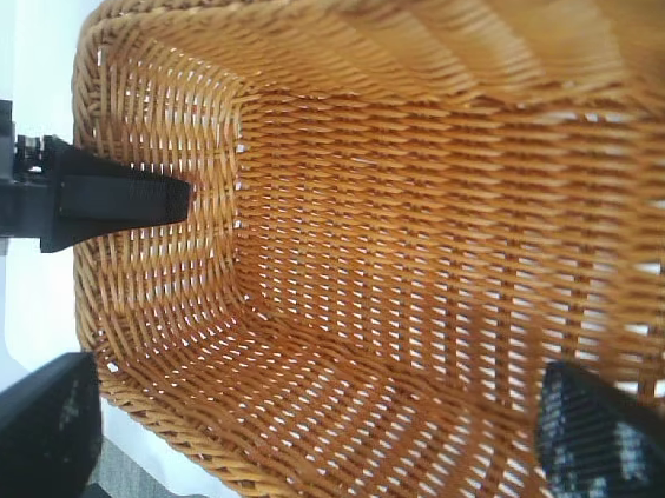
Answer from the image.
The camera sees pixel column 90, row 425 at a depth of 115 mm.
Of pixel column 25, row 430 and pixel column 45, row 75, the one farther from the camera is pixel column 45, row 75.
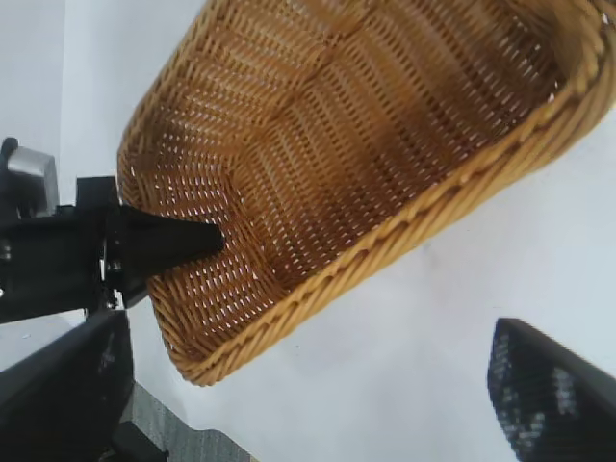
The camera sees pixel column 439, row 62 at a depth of 306 mm.
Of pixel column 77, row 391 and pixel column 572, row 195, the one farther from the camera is pixel column 572, row 195.
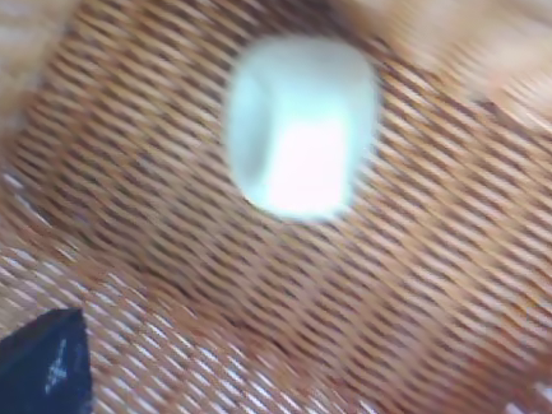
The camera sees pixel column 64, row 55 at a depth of 239 mm.
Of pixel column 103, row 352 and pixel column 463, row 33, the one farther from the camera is pixel column 103, row 352.
